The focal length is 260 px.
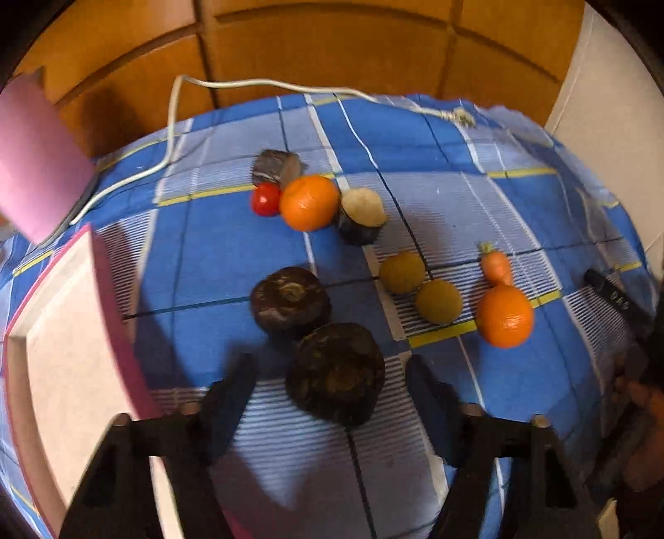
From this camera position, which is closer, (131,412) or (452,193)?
(131,412)

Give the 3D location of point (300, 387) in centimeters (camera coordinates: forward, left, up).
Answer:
(10.4, 1.3, -4.2)

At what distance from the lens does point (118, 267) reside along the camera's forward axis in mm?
154

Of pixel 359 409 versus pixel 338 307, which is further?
pixel 338 307

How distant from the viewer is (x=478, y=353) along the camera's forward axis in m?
0.14

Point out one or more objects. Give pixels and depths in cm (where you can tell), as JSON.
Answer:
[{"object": "white cord", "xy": [174, 125]}, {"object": "small carrot", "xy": [496, 268], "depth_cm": 15.2}, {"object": "pink kettle", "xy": [37, 162]}, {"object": "small red tomato", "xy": [265, 200], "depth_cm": 17.0}, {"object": "pink-rimmed flat tray", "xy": [70, 332]}, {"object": "big dark brown bumpy fruit", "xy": [335, 373], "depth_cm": 10.5}]

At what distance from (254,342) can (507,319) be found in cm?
14.3

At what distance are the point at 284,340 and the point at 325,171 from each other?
154 millimetres

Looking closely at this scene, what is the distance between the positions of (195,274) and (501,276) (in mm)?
210

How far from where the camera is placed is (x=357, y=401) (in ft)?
0.34

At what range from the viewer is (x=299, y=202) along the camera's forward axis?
15.3cm

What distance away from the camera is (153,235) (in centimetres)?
17.0

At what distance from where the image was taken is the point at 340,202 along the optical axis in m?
0.16

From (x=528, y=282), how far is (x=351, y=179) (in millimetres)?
175

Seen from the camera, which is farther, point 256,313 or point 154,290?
point 154,290

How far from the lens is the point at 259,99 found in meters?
0.28

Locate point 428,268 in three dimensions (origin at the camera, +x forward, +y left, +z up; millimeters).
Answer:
(166, -68, 14)

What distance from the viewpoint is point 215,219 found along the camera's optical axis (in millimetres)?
179
